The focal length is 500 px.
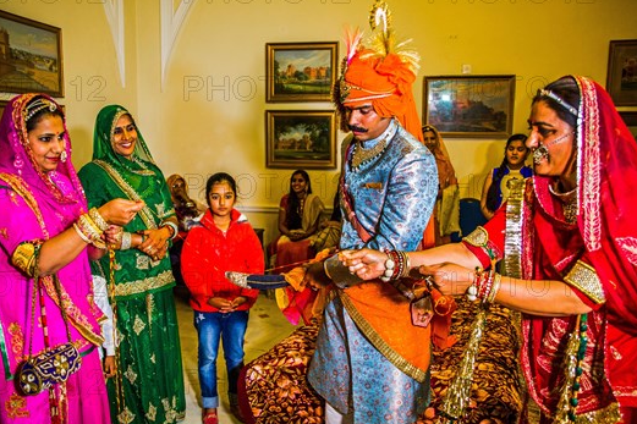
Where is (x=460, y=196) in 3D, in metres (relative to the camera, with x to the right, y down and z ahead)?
(1.86, -0.21, 6.67)

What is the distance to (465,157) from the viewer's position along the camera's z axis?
21.6ft

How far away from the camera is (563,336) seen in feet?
5.65

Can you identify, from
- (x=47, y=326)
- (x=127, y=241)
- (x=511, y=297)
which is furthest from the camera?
(x=127, y=241)

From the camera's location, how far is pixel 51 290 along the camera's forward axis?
1.97m

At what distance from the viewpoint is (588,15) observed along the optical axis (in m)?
6.17

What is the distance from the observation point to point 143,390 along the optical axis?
292 cm

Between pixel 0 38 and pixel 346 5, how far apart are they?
4.03 m

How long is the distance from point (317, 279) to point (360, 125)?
73 centimetres

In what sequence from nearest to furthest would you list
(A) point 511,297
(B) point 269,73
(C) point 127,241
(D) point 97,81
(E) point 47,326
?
(A) point 511,297 → (E) point 47,326 → (C) point 127,241 → (D) point 97,81 → (B) point 269,73

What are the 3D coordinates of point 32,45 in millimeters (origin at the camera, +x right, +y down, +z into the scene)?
(-2494, -1449, 4324)

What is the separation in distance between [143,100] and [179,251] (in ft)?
7.32

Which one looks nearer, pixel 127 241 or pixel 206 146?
pixel 127 241

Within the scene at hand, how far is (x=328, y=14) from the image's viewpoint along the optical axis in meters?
6.50

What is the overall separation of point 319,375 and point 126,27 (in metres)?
5.42

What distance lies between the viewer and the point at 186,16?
6.68 metres

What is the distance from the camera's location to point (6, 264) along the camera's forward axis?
186 cm

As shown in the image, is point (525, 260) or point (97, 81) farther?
point (97, 81)

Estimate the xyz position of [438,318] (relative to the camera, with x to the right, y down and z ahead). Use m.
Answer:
(0.54, 0.48, 2.26)

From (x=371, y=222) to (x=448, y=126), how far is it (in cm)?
481

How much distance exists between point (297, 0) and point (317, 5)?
0.27m

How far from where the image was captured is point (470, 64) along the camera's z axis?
640 centimetres

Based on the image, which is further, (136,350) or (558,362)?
(136,350)
